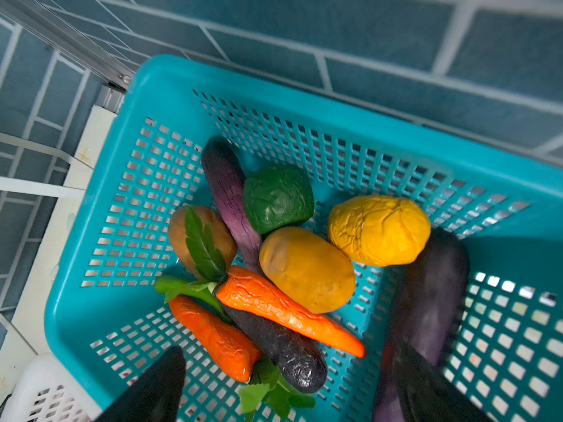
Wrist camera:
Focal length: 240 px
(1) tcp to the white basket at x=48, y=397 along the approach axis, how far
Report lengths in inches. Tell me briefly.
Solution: Around 3.1 inches forward.
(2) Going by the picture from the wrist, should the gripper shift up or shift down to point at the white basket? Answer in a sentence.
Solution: Shift down.
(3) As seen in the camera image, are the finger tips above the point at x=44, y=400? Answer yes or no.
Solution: Yes.
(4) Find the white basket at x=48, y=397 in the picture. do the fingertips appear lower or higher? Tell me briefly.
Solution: In the picture, the fingertips appear higher than the white basket at x=48, y=397.
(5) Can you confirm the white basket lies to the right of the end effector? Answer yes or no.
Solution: No
